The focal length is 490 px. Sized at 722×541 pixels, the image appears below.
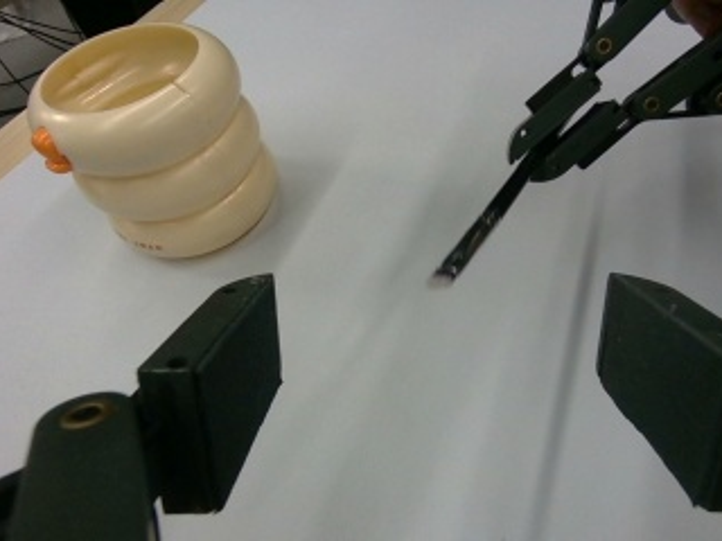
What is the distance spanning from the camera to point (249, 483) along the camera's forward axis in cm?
21.4

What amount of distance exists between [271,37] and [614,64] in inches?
11.47

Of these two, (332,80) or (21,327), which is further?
(332,80)

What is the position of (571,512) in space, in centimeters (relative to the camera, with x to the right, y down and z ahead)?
(8.3, 9.6, 18.5)

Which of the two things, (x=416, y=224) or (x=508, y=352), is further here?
(x=416, y=224)

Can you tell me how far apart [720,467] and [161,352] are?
8.3 cm

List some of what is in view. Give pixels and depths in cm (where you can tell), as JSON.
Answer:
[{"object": "rod", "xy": [481, 231]}, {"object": "container", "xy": [150, 136], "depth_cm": 22.8}]

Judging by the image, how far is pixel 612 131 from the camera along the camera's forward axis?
0.166 m

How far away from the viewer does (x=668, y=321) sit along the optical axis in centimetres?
7.6

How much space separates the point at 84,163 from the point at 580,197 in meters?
0.261

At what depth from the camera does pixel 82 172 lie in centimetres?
24.2

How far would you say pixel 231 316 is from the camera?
0.083 meters

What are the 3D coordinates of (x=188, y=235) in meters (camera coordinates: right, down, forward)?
(-0.094, -0.019, 0.277)

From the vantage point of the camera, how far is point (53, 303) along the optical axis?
0.296m

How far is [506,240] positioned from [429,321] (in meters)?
0.068

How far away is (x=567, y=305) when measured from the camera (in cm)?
24.0

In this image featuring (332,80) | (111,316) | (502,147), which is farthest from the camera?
(332,80)

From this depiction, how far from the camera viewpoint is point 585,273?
0.816 ft
